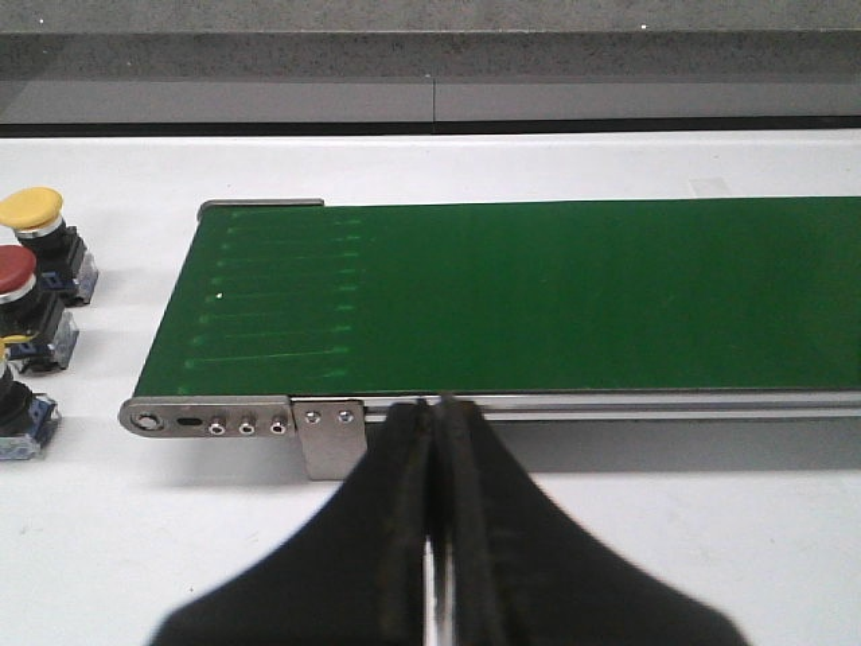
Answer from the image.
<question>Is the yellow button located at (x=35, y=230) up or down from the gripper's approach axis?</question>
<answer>down</answer>
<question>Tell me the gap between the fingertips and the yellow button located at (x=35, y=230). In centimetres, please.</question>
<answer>38.4 cm</answer>
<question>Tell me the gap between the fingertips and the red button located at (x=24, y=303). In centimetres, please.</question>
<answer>35.4 cm</answer>
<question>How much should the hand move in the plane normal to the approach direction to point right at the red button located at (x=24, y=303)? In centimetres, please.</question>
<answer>left by 22.8 cm; down by 6.6 cm</answer>
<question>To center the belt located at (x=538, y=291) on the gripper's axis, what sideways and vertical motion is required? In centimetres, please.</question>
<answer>right by 6.3 cm; down by 5.4 cm</answer>
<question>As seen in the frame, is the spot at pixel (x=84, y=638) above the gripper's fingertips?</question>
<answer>no</answer>
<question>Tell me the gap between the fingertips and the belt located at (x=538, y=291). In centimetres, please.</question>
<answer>25.9 cm</answer>
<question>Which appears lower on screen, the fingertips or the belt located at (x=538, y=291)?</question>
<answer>the fingertips</answer>
